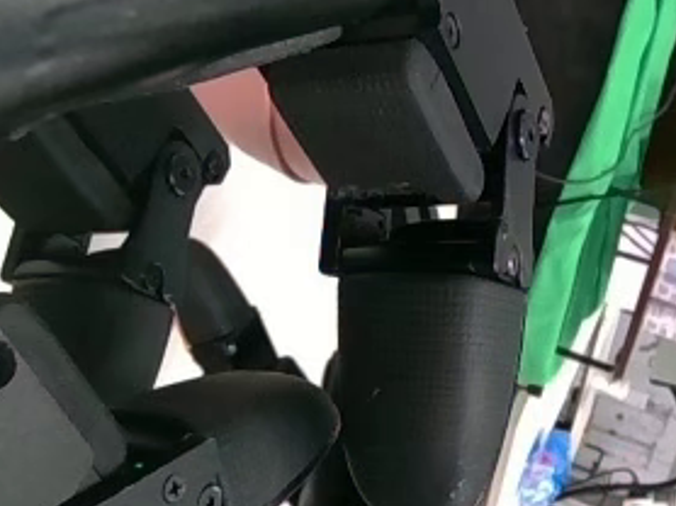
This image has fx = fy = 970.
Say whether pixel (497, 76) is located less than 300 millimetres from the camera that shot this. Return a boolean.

True

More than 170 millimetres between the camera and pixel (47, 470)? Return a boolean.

False

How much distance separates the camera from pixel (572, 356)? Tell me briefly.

It's about 1194 millimetres away.

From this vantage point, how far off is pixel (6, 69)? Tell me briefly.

Roughly 67 millimetres from the viewpoint.

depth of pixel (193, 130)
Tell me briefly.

146 millimetres from the camera.

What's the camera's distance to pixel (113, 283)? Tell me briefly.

About 132 millimetres from the camera.

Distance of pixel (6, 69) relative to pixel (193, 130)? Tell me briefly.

Close to 79 millimetres.

